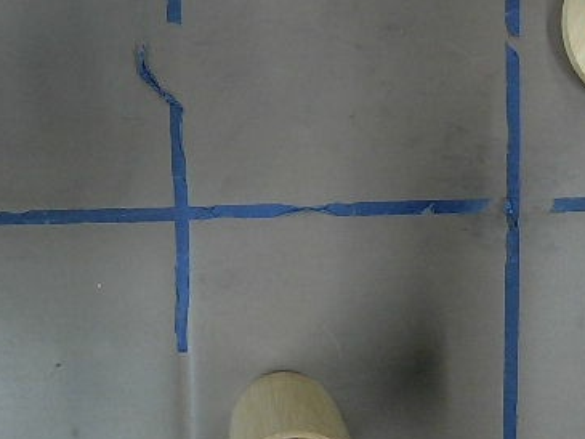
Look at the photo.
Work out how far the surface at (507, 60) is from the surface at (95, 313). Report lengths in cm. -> 34.4
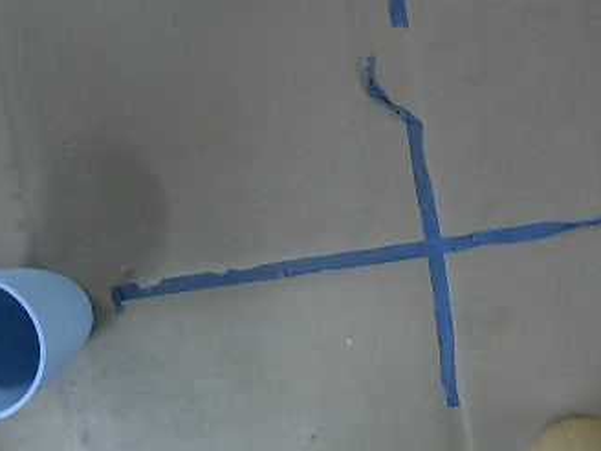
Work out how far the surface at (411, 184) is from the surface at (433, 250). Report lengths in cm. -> 4.3
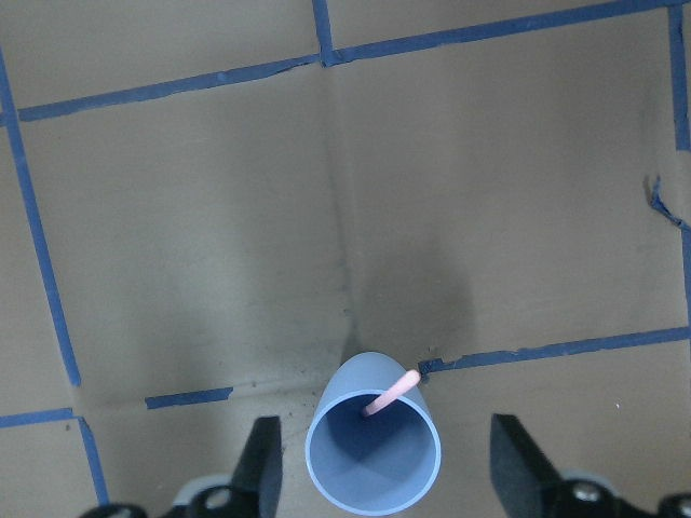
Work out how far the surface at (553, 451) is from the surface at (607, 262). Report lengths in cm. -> 15.4
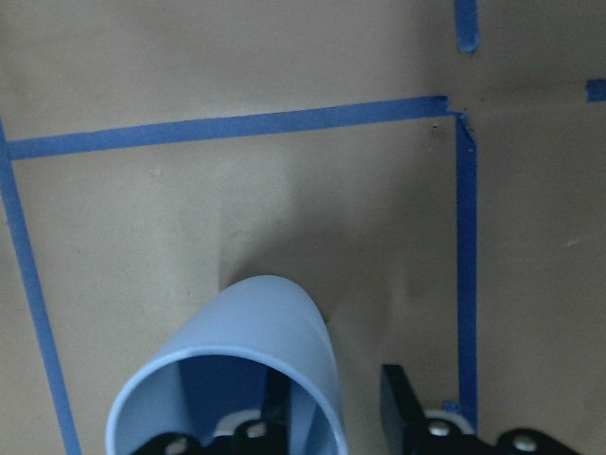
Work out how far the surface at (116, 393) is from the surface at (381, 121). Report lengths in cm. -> 21.6
